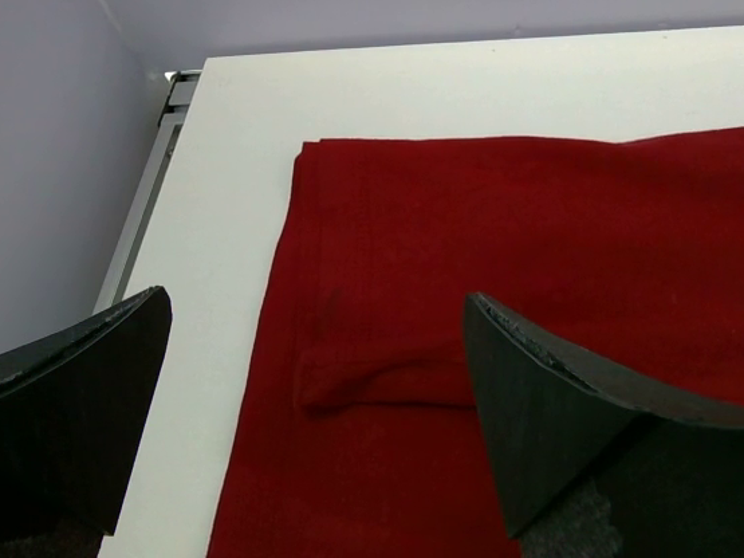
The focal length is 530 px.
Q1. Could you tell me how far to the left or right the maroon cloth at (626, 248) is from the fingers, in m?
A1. right by 0.134

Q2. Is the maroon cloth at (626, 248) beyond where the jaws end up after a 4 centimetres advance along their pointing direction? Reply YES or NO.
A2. YES.

